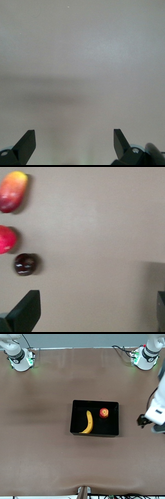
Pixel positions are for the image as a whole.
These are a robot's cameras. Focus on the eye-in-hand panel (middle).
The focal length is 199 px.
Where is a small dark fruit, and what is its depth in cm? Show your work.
Position in the image: (25, 264)
Edge pixels: (13, 264), (36, 264)
Apparent size = 36 - 13 = 23 px
Actual size ≈ 5.6 cm
Distance from the camera = focal length * actual size / apparent size = 199 * 5.6 / 23 = 48.5 cm
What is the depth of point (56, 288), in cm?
54.7
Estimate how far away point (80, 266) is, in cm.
53.8
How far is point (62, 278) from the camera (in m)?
0.545
